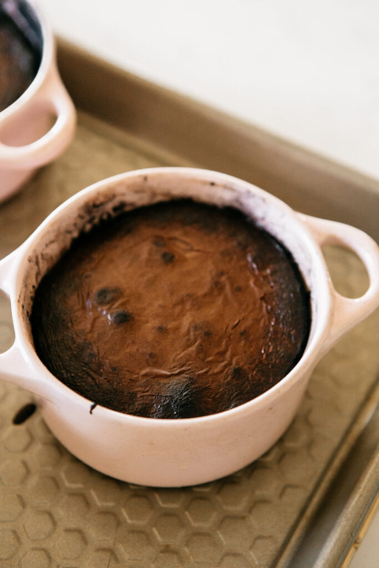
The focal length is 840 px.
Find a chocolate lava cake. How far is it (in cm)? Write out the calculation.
Position in the image: (172, 311)
Edges: (31, 323), (308, 302)
Size in pixels = √((308 - 31)² + (323 - 302)²) = 278 px
Actual size ≈ 8.9 cm
Depth = focal length × actual size / size in pixels = 840 × 8.9 / 278 = 26.9 cm
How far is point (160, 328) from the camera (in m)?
0.27
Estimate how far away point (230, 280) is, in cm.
28.0
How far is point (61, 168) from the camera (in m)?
0.35
